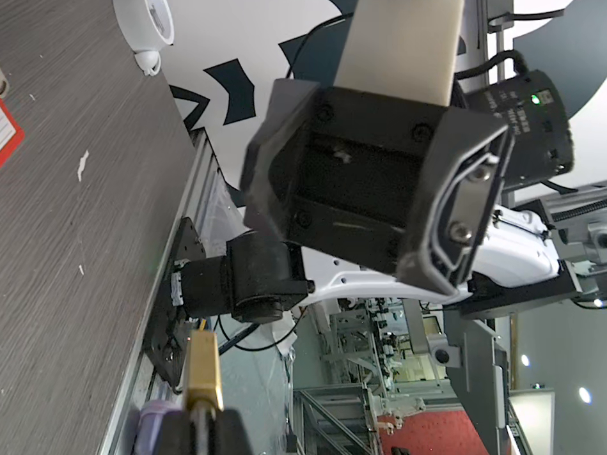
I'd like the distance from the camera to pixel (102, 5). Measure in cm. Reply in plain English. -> The image puts pixel (102, 5) at a depth of 43.6 cm.
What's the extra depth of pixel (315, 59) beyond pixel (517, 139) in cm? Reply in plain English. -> Depth-wise, pixel (315, 59) exceeds pixel (517, 139) by 40.3 cm.
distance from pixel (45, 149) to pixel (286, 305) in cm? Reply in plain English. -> The vector from pixel (45, 149) to pixel (286, 305) has a length of 27.1 cm.
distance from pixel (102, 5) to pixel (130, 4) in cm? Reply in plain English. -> A straight line from pixel (102, 5) to pixel (130, 4) would be 3.5 cm long.
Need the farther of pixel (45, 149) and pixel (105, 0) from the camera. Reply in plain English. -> Of the two, pixel (45, 149) and pixel (105, 0), the farther is pixel (105, 0).
